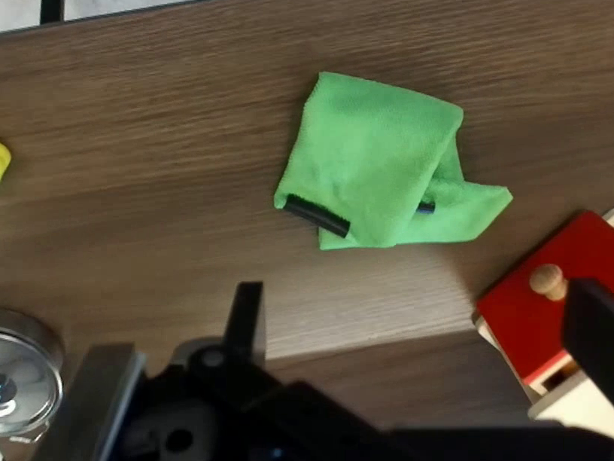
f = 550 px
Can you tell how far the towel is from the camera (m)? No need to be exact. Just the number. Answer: 0.37
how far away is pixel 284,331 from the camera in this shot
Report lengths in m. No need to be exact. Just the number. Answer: 0.46
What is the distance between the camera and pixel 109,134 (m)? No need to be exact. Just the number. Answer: 0.37
